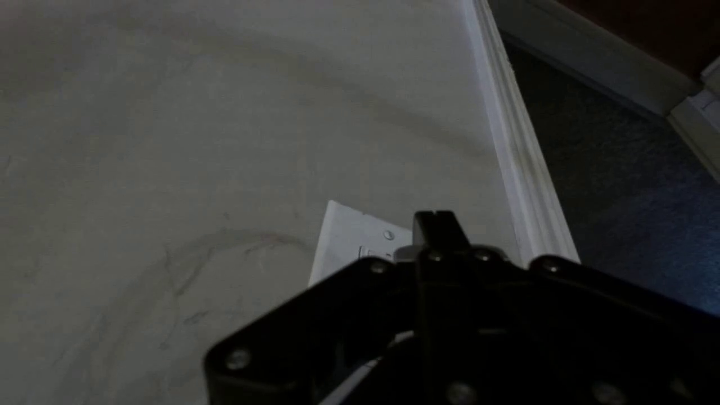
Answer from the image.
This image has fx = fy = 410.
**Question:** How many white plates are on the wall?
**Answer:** There is one white plate on the wall.

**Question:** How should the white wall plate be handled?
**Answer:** Touch it gently and don't pry or pull it, as it may cover electrical wiring.

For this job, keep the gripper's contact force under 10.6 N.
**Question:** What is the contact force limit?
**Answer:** Under 10.6 N

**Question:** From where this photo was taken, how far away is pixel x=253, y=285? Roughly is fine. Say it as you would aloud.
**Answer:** Twenty centimetres

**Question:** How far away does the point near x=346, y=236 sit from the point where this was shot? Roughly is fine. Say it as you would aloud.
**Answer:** Twenty-four centimetres

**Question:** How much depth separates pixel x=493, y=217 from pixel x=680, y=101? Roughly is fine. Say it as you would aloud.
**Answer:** One hundred twelve centimetres

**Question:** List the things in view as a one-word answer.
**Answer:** Wall/plate/trim/floor/gripper

